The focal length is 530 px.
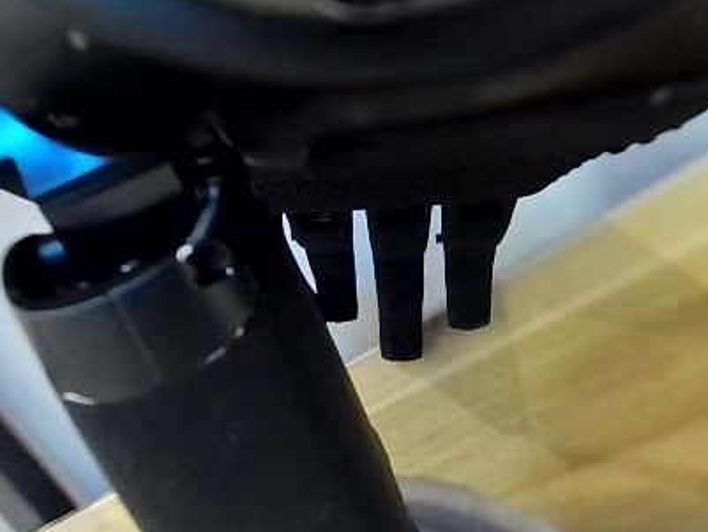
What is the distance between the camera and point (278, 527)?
2.43 inches

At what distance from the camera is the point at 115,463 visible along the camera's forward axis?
60 millimetres

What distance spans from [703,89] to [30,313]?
0.074 m

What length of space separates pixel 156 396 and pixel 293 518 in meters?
0.023

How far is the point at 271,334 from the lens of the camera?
60 mm

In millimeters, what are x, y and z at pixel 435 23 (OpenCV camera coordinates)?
(7, -21, 49)

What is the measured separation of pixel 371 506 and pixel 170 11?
0.197 ft

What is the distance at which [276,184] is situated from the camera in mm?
66

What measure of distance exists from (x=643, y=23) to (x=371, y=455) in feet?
0.185

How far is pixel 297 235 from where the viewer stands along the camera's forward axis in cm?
12.4

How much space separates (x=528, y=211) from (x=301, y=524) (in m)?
0.146

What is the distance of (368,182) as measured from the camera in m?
0.068

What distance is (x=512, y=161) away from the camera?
6.5cm

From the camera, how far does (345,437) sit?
67 mm

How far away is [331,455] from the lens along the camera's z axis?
64 mm

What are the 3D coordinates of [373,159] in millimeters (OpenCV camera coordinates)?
(2, -12, 64)

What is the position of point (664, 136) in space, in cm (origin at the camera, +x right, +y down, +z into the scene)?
(9.1, -3.7, 16.7)
